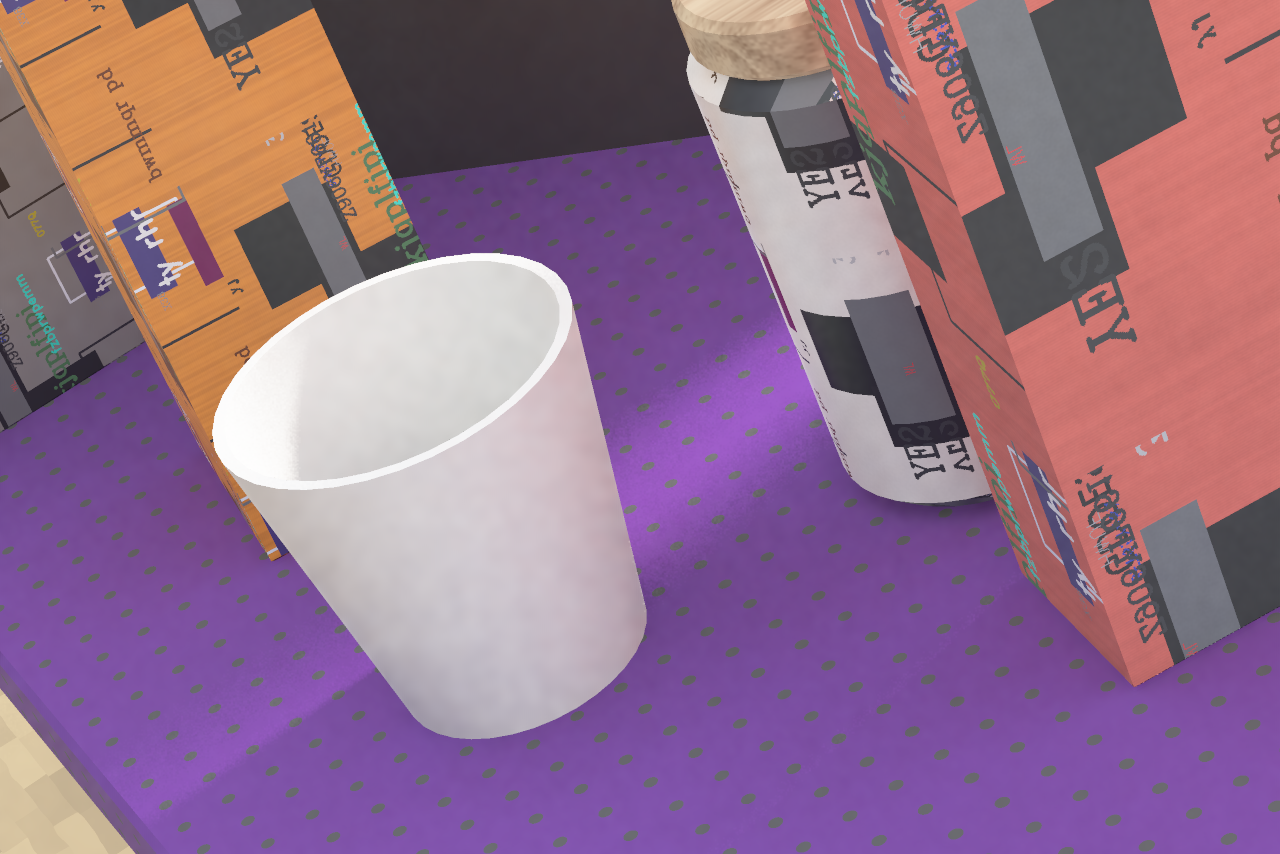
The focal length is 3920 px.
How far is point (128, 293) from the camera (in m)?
0.984
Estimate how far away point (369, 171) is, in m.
0.958
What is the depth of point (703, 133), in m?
1.095
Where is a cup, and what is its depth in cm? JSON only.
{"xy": [465, 525], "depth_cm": 85.5}
